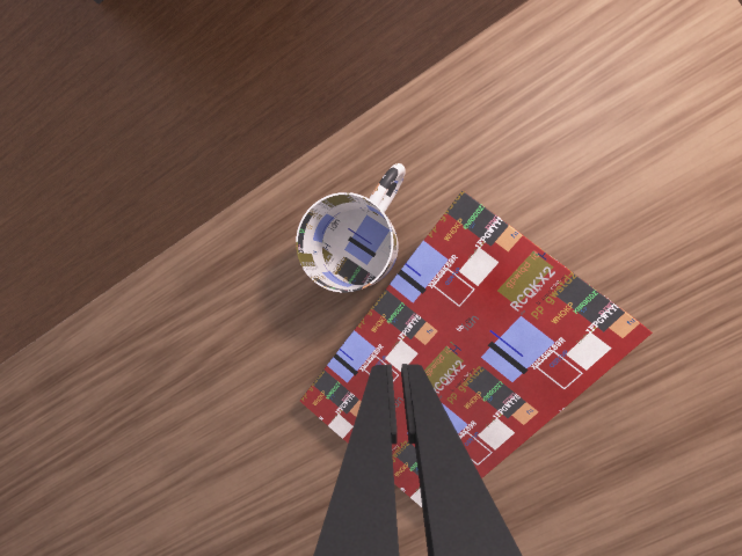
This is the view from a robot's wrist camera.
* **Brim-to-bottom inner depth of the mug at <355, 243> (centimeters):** 6.4
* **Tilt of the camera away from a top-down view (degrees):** 9
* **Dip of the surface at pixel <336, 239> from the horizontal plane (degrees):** 0
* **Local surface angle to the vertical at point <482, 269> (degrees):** 77
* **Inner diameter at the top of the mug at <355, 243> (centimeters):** 7.6
